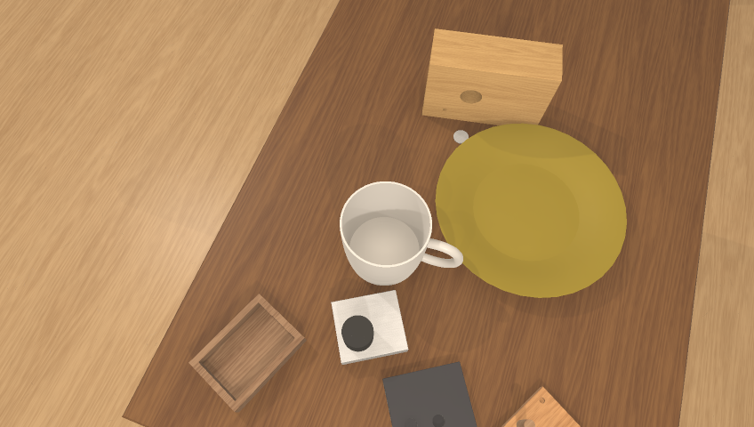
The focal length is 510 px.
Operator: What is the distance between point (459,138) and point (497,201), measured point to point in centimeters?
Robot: 9.7 cm.
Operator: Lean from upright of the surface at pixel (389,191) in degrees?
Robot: 1 degree.
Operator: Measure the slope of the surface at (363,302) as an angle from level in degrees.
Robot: 0 degrees.
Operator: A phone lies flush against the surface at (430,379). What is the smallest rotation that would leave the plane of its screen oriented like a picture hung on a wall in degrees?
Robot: 90 degrees.
